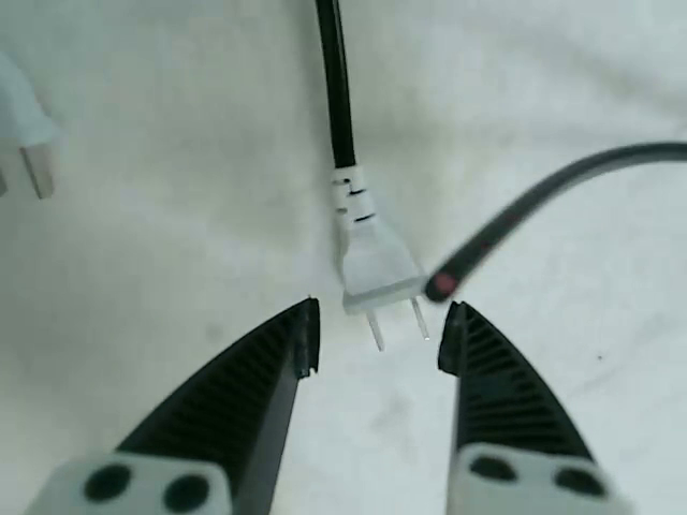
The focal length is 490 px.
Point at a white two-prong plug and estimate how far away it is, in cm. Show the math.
Position in the image: (380, 270)
Edge pixels: (340, 260), (411, 254)
Size in the image = √((411 − 340)² + (260 − 254)²) = 71 px
Actual size ≈ 2.1 cm
Distance from the camera = focal length × actual size / size in the image = 490 × 2.1 / 71 = 14.5 cm
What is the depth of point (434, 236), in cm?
13.9
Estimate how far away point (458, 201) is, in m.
0.135
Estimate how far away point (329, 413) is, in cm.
16.6
